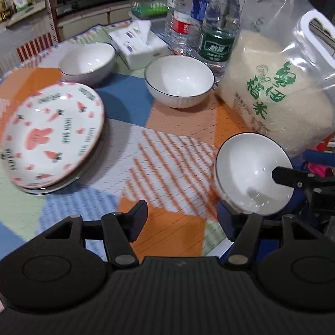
[request] What's the depth to the rice bag at (278,94)?
[reply] 21.0 centimetres
[request] Need depth of the tissue box at (139,44) from the camera.
[reply] 34.7 centimetres
[request] I need the actual distance from the tissue box at (139,44) to the rice bag at (278,94), not the on-screen one.
[reply] 30.1 centimetres
[request] How far into the scene is the point at (317,44), counting from the camera?
[reply] 15.8 centimetres
